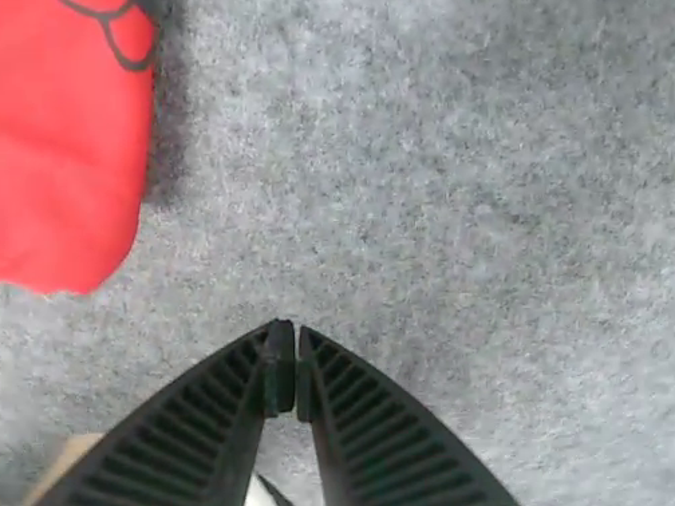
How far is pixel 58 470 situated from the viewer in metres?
0.273

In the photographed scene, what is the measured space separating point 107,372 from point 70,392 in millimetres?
20

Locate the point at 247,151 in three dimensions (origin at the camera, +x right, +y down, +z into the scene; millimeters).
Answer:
(-32, -36, 215)

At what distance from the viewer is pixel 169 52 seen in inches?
7.96

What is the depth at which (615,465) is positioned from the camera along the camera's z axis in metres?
0.273

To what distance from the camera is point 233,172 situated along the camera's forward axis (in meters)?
0.218

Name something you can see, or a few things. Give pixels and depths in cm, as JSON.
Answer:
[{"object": "red shirt", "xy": [3, 95], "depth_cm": 19.8}]

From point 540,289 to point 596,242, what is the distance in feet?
0.089

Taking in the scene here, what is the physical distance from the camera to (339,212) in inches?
8.83

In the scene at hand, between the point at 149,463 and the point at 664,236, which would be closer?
the point at 149,463

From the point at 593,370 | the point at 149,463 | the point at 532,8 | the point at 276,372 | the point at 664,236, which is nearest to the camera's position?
the point at 149,463

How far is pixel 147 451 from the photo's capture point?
90 mm

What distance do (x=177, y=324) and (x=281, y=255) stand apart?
0.052 m

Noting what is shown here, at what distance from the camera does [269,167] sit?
218 mm

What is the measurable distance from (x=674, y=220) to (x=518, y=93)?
79 mm

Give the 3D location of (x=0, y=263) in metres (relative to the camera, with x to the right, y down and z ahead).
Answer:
(-0.120, 0.004, 0.215)

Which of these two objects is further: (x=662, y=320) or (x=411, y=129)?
(x=662, y=320)

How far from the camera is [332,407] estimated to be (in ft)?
0.351
